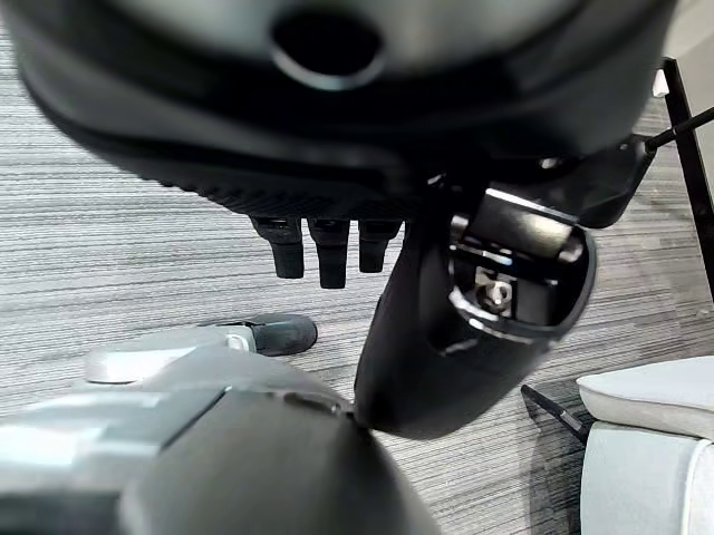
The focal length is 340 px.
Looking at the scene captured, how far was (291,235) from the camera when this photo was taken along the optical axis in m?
0.118

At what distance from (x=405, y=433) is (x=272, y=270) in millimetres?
520

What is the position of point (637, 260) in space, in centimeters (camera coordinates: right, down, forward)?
(59.8, -4.6, 76.5)

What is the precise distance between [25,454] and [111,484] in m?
0.027

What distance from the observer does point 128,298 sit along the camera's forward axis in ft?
1.771

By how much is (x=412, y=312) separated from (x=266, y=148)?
46 millimetres

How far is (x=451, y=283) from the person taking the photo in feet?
0.228

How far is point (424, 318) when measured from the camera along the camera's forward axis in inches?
2.94

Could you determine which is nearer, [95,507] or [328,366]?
[95,507]

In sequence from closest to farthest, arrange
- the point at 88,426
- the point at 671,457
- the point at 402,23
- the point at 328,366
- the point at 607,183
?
the point at 402,23, the point at 607,183, the point at 88,426, the point at 671,457, the point at 328,366

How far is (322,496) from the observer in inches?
3.85

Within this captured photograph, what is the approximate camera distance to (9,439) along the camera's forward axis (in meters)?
0.091

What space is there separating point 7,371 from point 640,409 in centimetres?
92.8

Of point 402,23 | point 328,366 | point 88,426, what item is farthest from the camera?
point 328,366

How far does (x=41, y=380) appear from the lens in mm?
509

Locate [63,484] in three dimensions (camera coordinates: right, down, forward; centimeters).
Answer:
(-7.6, 5.0, 8.2)

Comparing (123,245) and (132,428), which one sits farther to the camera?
(123,245)

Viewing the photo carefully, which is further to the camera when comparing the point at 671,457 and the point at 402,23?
the point at 671,457

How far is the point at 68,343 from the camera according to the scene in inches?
20.46

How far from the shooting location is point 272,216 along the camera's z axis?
0.091 m

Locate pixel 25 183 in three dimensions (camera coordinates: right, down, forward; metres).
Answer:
(-0.545, -0.153, 0.523)

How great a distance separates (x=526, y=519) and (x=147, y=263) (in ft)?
2.716

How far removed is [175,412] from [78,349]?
1.882ft
